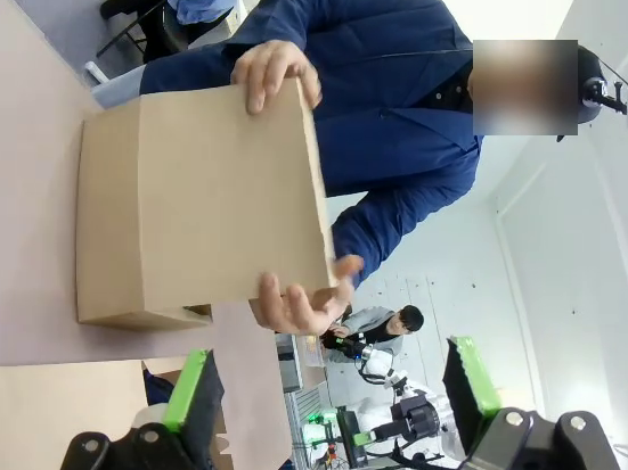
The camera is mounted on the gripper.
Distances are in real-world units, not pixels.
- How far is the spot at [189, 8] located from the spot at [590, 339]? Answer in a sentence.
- In the real scene, the spot at [189, 8] and the spot at [590, 339] are separated by 294.1 cm, point to point.
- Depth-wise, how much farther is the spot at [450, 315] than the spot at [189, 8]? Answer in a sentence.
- The difference in camera distance, the spot at [450, 315] minus the spot at [189, 8], is 195.9 cm.
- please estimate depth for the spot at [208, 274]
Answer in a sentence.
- From the lens, the spot at [208, 274] is about 37.6 cm away.
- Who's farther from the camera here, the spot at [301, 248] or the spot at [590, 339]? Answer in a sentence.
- From the camera's viewpoint, the farther of the spot at [301, 248] and the spot at [590, 339] is the spot at [590, 339].
